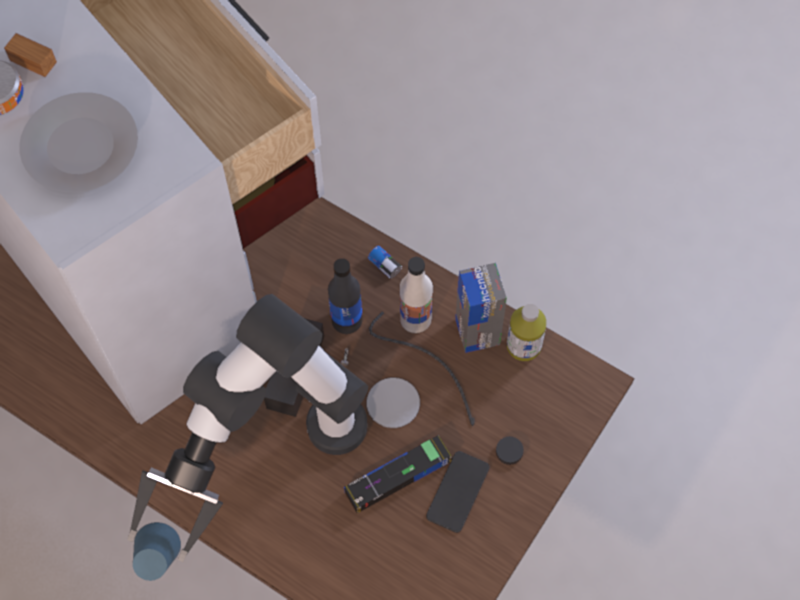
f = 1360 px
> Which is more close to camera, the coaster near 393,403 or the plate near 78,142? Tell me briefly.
Should be the plate.
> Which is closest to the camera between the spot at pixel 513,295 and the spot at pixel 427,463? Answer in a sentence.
It's the spot at pixel 427,463.
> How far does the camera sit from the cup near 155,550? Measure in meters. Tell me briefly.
About 2.08 meters.
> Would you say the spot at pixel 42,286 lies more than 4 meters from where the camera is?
nope
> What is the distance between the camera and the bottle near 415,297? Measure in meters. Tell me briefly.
Somewhere near 2.48 meters.
